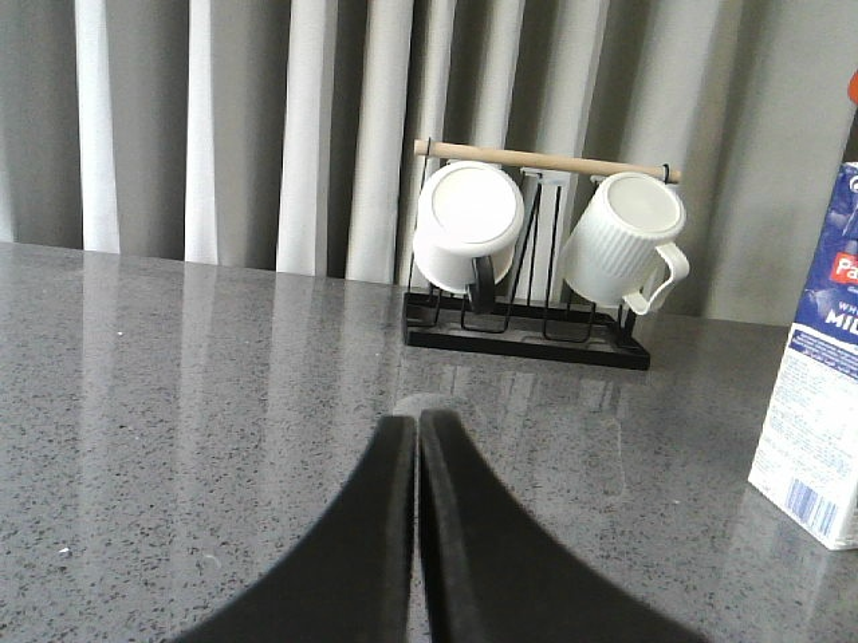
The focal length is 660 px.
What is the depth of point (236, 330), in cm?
57.3
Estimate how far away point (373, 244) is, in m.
0.770
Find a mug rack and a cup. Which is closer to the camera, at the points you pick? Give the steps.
Mug rack: pixel (534, 328), depth ≈ 66.6 cm
Cup: pixel (633, 220), depth ≈ 53.9 cm
Compare the depths: 53.9 < 66.6
Closer to the camera: cup
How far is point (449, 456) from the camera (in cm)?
9.6
